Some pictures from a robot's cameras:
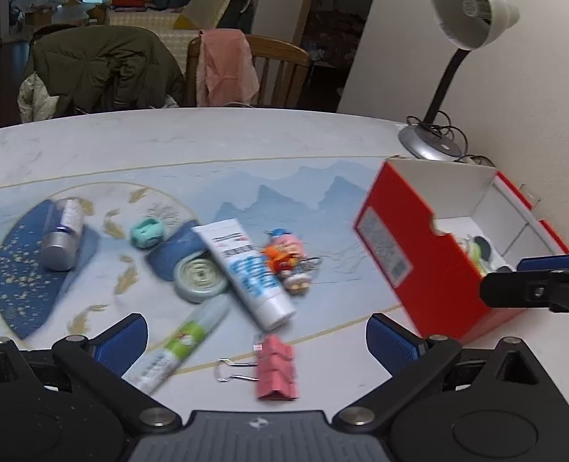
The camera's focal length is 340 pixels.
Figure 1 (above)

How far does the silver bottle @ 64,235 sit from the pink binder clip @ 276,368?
about 9.0 inches
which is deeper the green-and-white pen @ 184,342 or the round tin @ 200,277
the round tin
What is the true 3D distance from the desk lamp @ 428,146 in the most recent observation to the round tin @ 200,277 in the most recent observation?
about 22.8 inches
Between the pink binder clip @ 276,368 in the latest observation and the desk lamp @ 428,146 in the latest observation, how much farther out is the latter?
about 16.5 inches
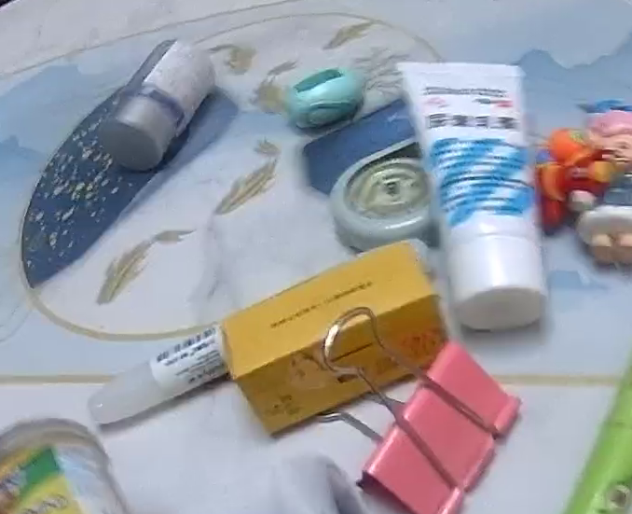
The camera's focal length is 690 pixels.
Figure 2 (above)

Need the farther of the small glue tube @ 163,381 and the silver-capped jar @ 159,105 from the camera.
the silver-capped jar
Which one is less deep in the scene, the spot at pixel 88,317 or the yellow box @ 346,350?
the yellow box @ 346,350
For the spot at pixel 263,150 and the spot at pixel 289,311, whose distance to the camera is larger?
the spot at pixel 263,150
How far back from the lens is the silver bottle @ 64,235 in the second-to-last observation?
about 10.8 inches
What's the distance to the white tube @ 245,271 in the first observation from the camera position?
about 11.9 inches
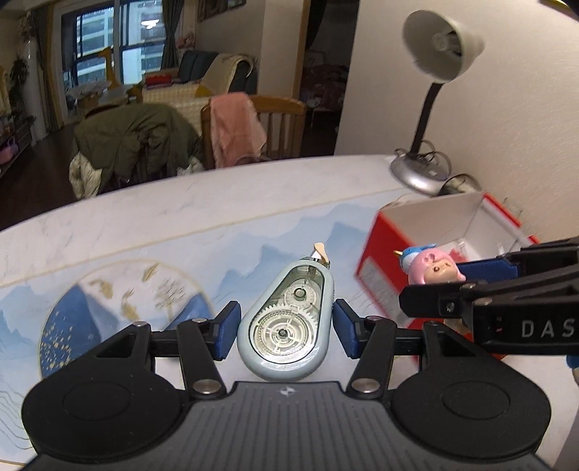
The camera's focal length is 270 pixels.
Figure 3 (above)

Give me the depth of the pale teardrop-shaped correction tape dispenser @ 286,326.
about 5.3 inches
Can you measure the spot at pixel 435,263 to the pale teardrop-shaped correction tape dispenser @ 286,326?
about 3.7 inches
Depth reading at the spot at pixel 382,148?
about 38.5 inches
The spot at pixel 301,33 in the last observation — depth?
about 63.3 inches
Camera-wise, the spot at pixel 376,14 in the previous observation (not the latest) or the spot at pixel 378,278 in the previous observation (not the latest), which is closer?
the spot at pixel 378,278 in the previous observation (not the latest)
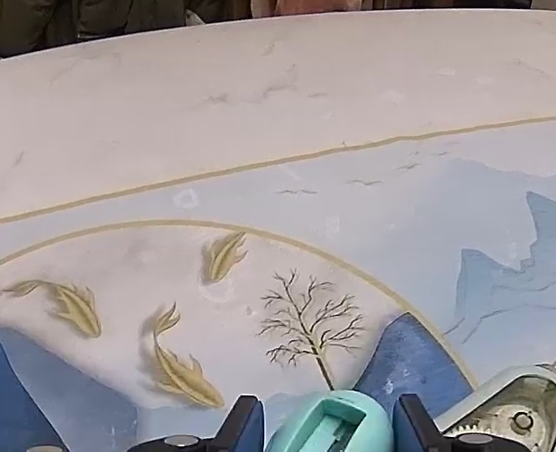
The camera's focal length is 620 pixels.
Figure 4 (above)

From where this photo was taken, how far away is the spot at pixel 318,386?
about 8.6 inches
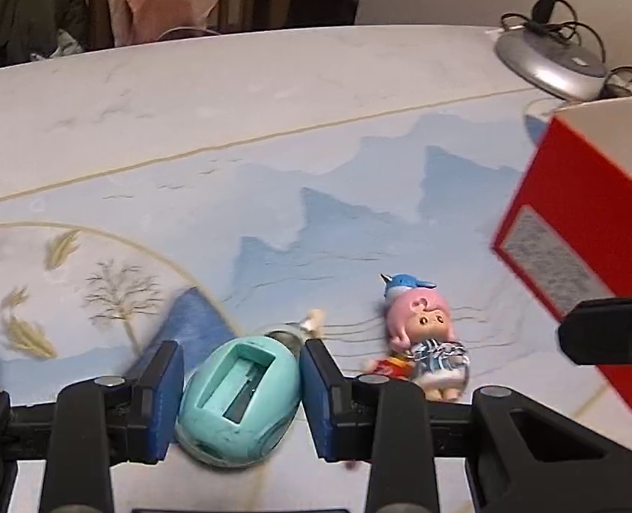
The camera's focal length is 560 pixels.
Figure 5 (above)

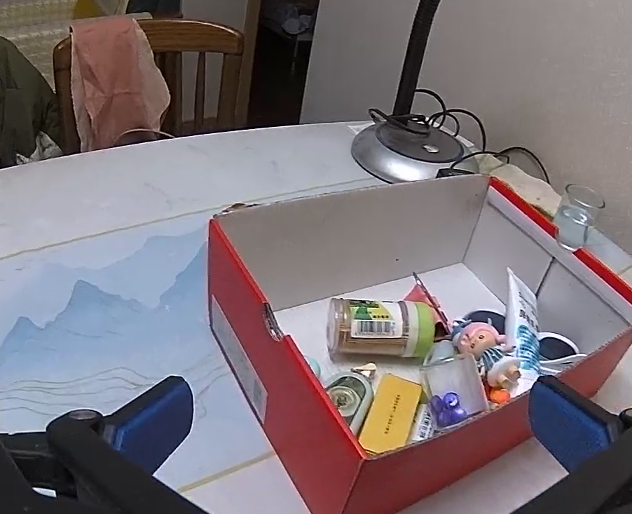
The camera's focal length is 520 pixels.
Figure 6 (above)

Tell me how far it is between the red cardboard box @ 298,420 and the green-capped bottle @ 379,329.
about 5.0 inches
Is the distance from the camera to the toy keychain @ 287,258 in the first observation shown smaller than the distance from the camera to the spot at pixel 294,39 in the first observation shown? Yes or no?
yes
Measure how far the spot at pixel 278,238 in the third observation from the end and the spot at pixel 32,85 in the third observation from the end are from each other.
about 8.5 inches
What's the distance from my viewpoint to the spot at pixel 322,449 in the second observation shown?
about 9.0 inches
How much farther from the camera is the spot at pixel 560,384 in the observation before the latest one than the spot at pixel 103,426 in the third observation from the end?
3.9 inches
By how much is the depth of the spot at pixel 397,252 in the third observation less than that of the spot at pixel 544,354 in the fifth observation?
2.6 inches
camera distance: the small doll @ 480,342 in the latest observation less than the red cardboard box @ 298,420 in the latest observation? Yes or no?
no
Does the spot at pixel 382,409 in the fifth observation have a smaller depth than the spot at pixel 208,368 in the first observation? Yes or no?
yes
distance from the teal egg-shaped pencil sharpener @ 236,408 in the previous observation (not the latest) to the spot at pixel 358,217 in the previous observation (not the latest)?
about 9.8 inches
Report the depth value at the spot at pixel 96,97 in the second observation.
about 17.6 inches
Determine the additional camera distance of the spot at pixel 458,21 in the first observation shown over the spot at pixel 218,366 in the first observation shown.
about 7.4 inches
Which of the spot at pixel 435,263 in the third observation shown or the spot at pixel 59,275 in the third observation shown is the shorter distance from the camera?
the spot at pixel 435,263 in the third observation shown
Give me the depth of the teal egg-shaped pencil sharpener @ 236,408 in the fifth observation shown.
about 5.4 inches
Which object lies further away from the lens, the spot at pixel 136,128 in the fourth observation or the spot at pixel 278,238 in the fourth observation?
the spot at pixel 136,128 in the fourth observation
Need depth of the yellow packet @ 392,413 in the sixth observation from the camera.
about 13.4 inches
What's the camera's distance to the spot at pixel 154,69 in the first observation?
about 39.6 inches
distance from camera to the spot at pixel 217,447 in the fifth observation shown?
about 5.1 inches
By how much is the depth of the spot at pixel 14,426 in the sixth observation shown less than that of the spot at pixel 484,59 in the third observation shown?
6.5 inches
